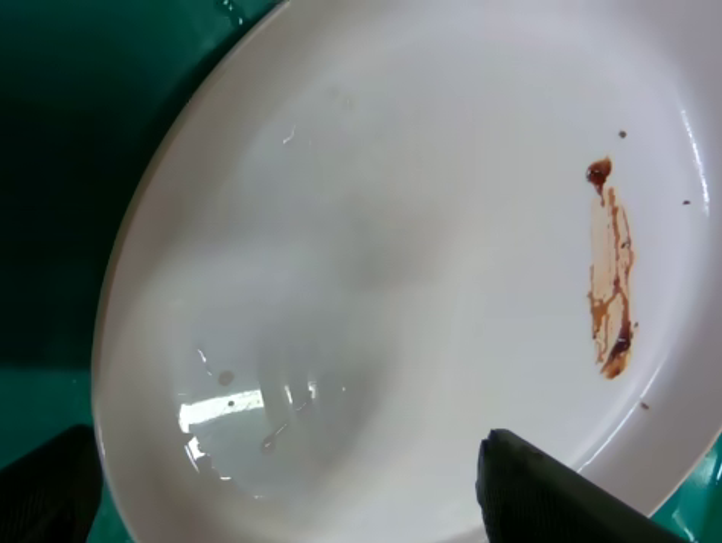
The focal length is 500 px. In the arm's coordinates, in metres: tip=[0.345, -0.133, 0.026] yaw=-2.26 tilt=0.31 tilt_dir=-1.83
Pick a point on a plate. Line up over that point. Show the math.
Plate: pixel (444, 252)
Where the gripper would land: (255, 375)
Gap right in the picture ≈ 0.051 m
Gap up in the picture ≈ 0.028 m
Picture right, in the arm's axes = (cos(yaw), sin(yaw)) = (cos(-2.26), sin(-2.26)) = (-0.636, -0.772)
Picture up, in the arm's axes = (-sin(yaw), cos(yaw)) = (0.772, -0.636)
Move = gap right × picture right + gap up × picture up = 0.051 × (-0.636, -0.772) + 0.028 × (0.772, -0.636) = (-0.011, -0.057) m
Target = tip + move = (0.345, -0.133) + (-0.011, -0.057) = (0.334, -0.190) m
Length of the move = √((-0.011)² + (-0.057)²) = 0.058 m
Lined up to begin with (within 0.02 m)? 0.058 ≥ 0.02, so no
